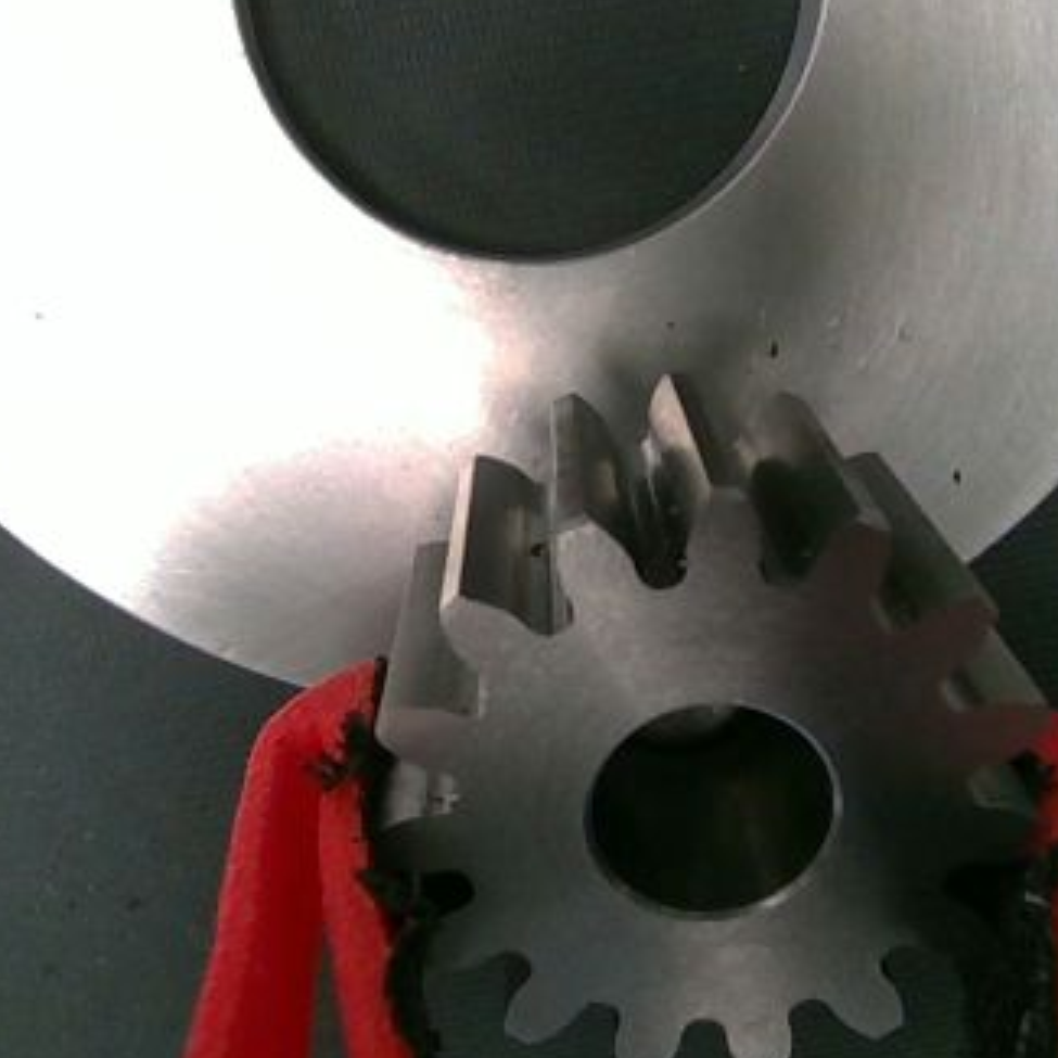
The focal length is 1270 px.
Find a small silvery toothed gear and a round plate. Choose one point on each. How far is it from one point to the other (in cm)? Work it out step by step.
Small silvery toothed gear: pixel (629, 717), depth: about 7.6 cm
Round plate: pixel (216, 385), depth: about 11.3 cm
Offset in the image plane: about 4.0 cm
Depth offset = 11.3 - 7.6 = 3.7 cm
Total distance = sqrt(offset in the image plane^2 + depth offset^2) = sqrt(4.0^2 + 3.7^2) = 5.4 cm
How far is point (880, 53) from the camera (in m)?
0.110
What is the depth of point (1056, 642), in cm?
13.2
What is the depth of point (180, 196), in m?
0.109
